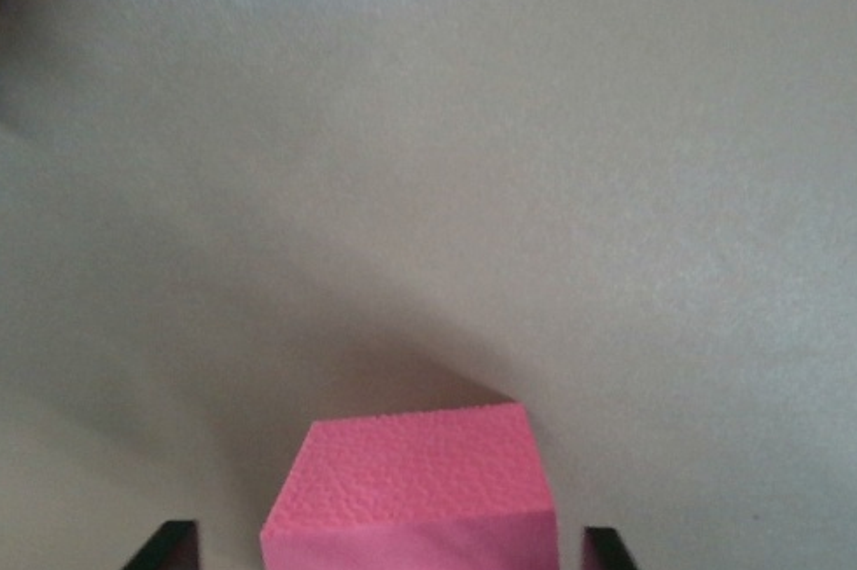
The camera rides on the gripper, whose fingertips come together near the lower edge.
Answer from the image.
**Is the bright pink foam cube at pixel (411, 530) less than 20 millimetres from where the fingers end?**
no

